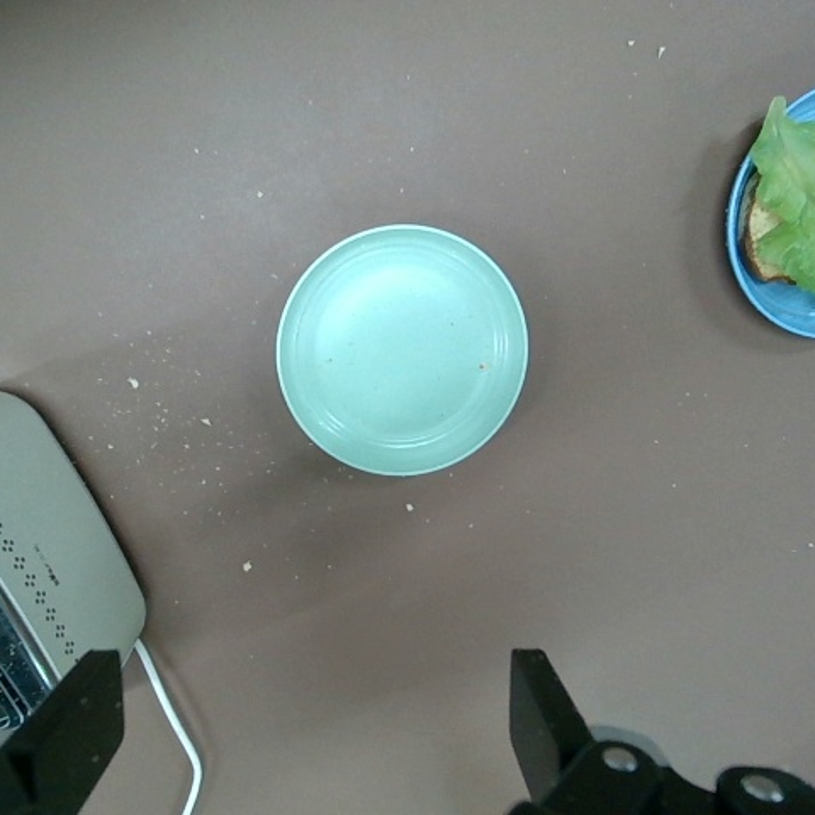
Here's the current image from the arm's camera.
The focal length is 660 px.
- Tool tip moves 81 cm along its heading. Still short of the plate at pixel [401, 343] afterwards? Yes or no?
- no
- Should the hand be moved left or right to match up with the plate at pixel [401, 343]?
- right
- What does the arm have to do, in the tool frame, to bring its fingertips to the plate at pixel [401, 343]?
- right: 4.3 cm; up: 8.7 cm; forward: 37.7 cm
